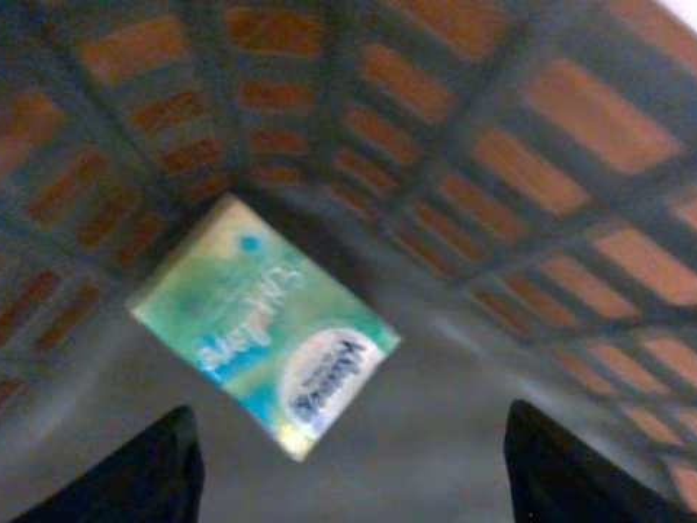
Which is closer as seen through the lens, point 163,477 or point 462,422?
point 163,477

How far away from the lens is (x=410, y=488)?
173 millimetres

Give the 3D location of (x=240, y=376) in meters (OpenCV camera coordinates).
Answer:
(-0.032, 0.034, 0.140)

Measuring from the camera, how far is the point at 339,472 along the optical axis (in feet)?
0.558

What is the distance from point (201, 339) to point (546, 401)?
0.438ft

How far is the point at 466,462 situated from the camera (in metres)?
0.178

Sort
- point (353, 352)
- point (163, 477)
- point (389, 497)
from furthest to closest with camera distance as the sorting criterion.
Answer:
point (389, 497)
point (353, 352)
point (163, 477)

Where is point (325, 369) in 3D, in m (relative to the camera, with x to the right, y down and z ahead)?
(-0.007, 0.033, 0.143)

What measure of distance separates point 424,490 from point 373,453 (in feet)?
0.077

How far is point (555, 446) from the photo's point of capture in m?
0.076

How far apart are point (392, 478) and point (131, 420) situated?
9.4 cm

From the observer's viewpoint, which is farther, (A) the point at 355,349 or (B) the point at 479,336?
(B) the point at 479,336

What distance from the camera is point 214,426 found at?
16.4cm

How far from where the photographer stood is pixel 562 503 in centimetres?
7.0

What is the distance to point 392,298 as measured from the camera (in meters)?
0.181

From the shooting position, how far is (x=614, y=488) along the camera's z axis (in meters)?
0.064

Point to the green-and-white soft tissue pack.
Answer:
(265, 342)

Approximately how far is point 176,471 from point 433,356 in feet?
0.386
